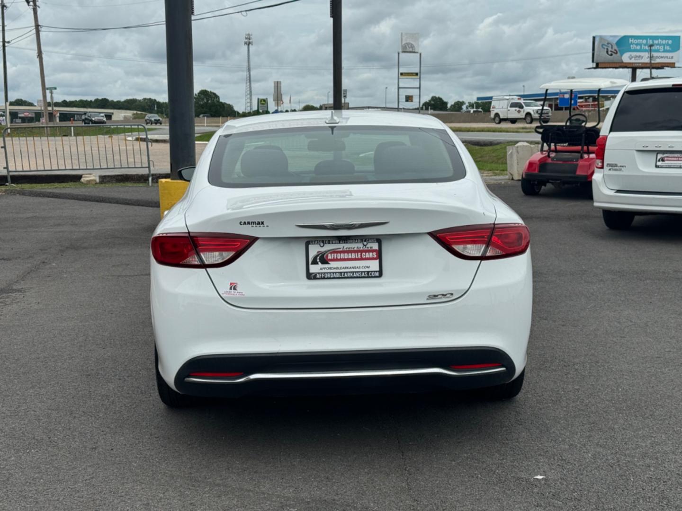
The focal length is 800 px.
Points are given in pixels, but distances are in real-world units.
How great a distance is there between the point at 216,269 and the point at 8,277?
211 inches

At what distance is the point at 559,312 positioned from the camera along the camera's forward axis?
6496mm

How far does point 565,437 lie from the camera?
3.94 m

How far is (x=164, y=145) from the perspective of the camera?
41.1m

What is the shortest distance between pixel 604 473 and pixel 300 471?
4.39ft

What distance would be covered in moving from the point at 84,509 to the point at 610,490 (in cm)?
216

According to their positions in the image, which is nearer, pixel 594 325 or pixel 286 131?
pixel 286 131

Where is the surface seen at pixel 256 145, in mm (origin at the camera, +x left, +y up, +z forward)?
(476, 620, 4551)

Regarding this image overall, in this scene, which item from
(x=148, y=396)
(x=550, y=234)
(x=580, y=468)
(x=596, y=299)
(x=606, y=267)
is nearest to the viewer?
(x=580, y=468)

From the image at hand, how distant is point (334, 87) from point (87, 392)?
63.6 feet

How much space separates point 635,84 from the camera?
32.4 ft

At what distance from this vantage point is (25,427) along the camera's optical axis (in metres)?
4.14

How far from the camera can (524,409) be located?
436 cm

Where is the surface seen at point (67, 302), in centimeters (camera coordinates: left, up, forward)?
(238, -41, 702)

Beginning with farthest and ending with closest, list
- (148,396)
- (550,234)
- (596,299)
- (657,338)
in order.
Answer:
(550,234) > (596,299) > (657,338) > (148,396)

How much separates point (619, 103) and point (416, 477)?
25.2ft

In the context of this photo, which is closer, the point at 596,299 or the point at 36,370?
the point at 36,370

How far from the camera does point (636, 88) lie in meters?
9.89

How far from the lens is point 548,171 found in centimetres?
1429

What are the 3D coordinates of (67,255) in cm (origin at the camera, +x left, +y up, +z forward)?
(318, 0, 934)

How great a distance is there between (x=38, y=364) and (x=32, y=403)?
2.57 feet

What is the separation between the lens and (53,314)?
21.6 feet

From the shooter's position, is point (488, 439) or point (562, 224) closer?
point (488, 439)
